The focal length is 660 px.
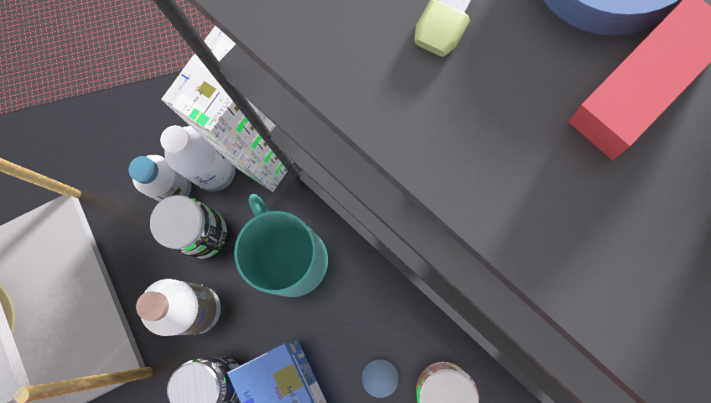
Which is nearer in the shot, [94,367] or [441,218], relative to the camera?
[441,218]

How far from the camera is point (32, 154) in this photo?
88.1 centimetres

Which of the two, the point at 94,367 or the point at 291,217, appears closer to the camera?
the point at 291,217

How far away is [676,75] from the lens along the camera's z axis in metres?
0.245

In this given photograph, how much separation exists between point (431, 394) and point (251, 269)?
0.818 feet

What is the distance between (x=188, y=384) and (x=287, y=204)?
25.1 centimetres

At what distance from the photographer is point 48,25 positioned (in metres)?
1.611

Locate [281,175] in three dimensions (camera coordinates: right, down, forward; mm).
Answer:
(-93, -33, 834)

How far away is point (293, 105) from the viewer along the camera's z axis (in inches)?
18.38

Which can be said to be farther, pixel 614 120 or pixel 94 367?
pixel 94 367

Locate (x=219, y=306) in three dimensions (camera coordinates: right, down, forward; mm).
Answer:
(-168, 130, 817)

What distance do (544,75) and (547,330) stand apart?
210 mm

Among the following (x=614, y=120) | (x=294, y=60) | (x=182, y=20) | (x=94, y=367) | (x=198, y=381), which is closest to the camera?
(x=614, y=120)

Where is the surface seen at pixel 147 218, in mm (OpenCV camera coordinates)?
(-267, 22, 852)

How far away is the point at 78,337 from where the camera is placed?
813 millimetres

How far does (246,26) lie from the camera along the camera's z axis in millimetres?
286

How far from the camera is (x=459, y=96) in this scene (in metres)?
0.272

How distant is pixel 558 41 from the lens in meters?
0.273

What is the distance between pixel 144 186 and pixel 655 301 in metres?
0.635

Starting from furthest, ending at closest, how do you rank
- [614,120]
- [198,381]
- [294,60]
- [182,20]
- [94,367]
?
[94,367], [198,381], [182,20], [294,60], [614,120]

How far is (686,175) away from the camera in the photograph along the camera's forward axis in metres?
0.259

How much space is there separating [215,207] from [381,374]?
0.975ft

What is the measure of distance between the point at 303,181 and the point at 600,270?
1.968ft
